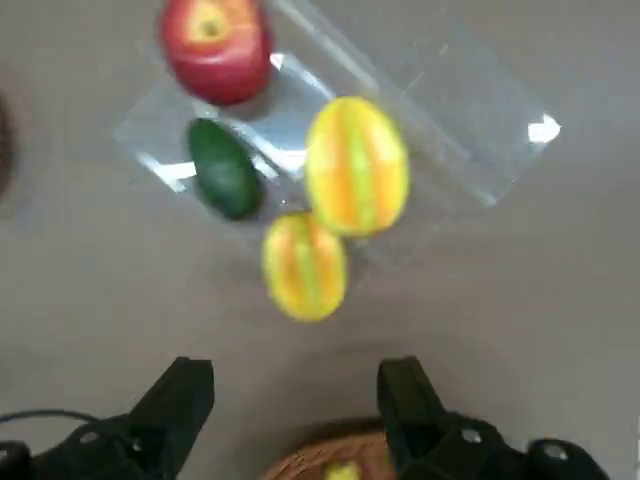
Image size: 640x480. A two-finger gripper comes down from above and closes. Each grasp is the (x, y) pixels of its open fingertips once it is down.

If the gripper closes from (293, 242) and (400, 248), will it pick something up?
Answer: No

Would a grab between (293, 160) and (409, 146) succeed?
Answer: Yes

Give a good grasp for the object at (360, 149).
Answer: [[296, 183], [409, 154]]

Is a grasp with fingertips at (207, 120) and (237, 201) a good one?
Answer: No

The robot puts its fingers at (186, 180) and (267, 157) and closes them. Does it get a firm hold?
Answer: Yes

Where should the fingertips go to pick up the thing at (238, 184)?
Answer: [[187, 181], [265, 156]]

